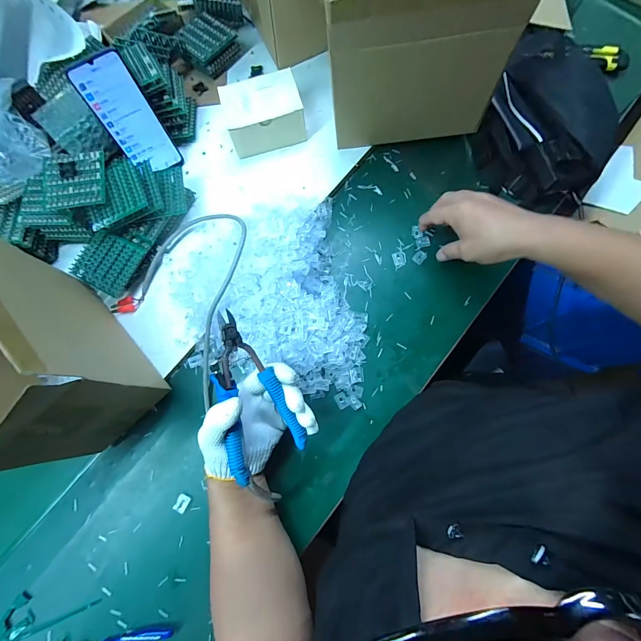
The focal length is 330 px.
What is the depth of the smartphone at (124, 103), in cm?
50.2
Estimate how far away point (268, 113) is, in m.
0.508
